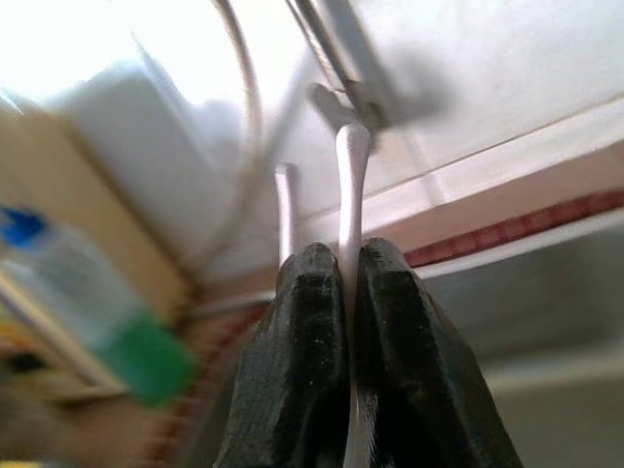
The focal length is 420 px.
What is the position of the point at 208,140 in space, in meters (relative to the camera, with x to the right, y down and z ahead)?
(-0.105, -0.095, 0.417)

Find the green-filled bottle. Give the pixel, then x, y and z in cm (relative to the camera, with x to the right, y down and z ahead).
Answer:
[97,318], at (-16.8, 6.6, 32.2)

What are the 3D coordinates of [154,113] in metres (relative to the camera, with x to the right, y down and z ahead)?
(-0.161, -0.123, 0.420)

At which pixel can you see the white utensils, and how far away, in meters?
[349, 184], 0.094 meters

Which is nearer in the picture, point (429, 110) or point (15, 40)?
point (429, 110)

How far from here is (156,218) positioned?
481 mm

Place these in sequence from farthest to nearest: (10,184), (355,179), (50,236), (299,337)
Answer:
(10,184) > (50,236) > (355,179) > (299,337)

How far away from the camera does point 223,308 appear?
44.3 centimetres

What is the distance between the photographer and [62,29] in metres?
0.40

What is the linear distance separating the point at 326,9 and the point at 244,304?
283 millimetres

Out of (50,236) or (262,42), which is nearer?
(50,236)

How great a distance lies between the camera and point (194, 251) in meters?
0.49

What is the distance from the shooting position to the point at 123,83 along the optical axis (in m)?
0.41

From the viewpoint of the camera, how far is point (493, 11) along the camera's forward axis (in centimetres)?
30.9

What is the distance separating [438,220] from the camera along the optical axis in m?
0.38

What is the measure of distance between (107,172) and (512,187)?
0.41 m

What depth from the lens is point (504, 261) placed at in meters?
0.31

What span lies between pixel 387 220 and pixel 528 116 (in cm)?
15.1

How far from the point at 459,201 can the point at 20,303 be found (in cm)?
38.8
